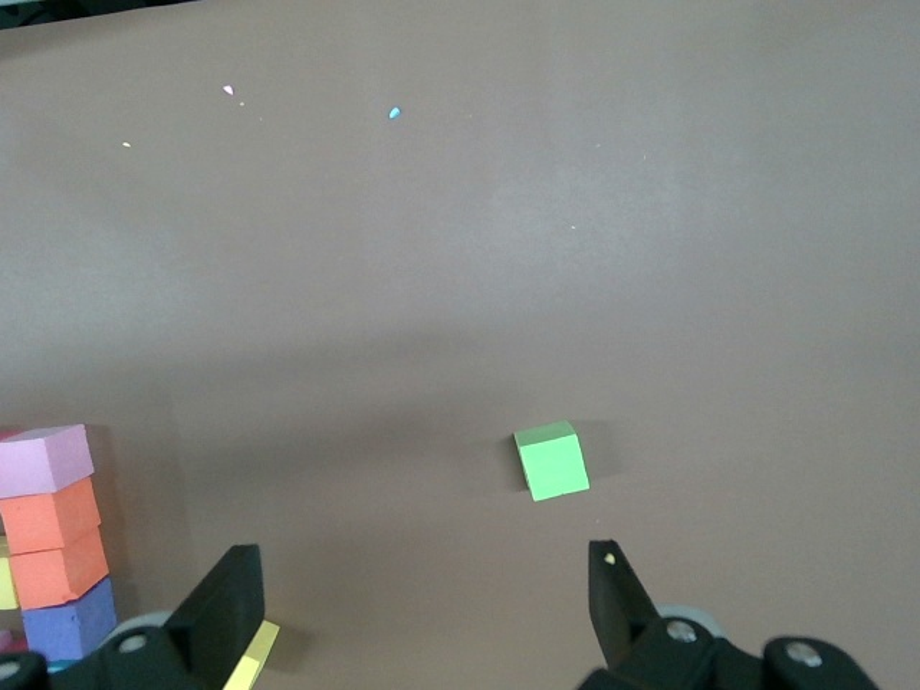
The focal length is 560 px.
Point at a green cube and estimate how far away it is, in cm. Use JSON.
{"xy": [551, 452], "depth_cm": 56.2}
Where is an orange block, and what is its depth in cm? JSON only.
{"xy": [46, 521], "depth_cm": 57.9}
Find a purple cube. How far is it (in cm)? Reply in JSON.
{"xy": [68, 631], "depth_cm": 59.7}
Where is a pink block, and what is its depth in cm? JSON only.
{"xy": [43, 460], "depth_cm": 57.4}
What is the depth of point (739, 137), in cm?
57.1
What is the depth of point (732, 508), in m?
0.622
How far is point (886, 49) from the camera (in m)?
0.556
